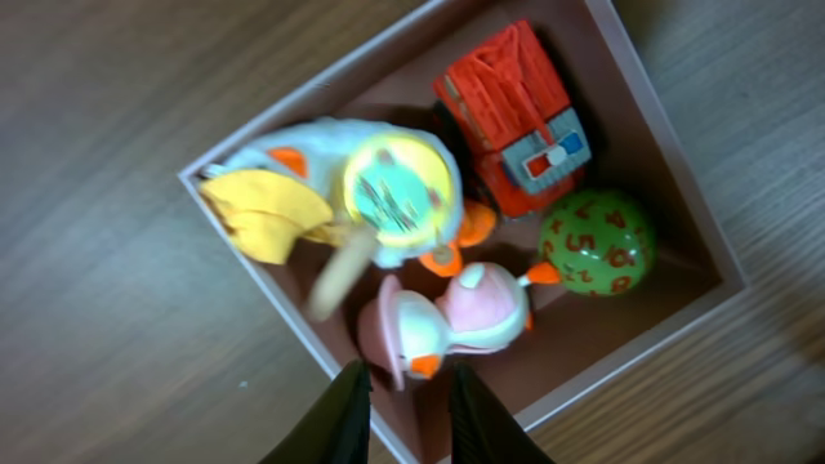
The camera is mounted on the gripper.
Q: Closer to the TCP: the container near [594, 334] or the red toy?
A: The red toy
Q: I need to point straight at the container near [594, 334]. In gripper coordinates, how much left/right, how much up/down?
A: Right by 10.2 cm / down by 8.2 cm
